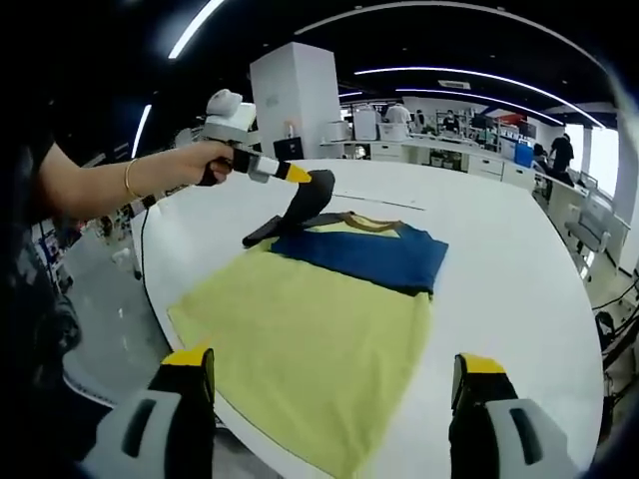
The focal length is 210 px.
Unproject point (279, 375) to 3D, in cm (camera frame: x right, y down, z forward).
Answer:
(-5.4, 12.6, 19.4)

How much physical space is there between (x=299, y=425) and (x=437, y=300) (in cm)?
22.6

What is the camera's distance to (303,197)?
0.337 metres

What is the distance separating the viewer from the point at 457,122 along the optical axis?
4.128 metres

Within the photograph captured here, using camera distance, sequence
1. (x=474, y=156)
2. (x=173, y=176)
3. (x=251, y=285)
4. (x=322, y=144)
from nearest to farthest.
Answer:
1. (x=173, y=176)
2. (x=251, y=285)
3. (x=474, y=156)
4. (x=322, y=144)

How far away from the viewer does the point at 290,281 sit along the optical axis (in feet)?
1.044

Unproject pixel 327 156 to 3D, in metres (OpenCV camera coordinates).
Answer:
(-0.028, -1.528, 2.948)

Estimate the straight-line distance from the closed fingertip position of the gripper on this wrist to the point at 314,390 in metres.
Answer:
0.096

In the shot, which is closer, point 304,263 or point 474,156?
point 304,263

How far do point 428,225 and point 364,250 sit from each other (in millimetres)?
183

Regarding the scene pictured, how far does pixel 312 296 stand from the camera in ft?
0.946

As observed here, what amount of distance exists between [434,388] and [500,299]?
176mm

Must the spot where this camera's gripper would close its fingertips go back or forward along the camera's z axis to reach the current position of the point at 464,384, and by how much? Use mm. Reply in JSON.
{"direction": "back", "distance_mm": 60}

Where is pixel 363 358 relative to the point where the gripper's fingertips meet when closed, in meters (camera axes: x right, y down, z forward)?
(0.025, 0.053, 0.075)

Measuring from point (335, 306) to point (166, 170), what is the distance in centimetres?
28.9

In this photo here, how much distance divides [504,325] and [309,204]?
1.159ft

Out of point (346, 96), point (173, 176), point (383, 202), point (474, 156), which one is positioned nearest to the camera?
point (173, 176)

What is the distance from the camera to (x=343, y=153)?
122.52 inches

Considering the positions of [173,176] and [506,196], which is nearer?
[173,176]

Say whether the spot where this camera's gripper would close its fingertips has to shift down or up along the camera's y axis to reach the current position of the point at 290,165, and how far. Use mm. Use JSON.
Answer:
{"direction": "up", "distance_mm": 185}

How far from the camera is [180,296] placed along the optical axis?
31.2cm

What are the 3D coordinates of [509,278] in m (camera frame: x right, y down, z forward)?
(0.302, 0.037, 0.258)

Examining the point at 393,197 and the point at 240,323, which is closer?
the point at 240,323

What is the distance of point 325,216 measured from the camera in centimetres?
49.9

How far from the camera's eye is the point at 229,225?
547 millimetres

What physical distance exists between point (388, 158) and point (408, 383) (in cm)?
246.4

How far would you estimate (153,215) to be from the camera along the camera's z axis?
0.925 metres
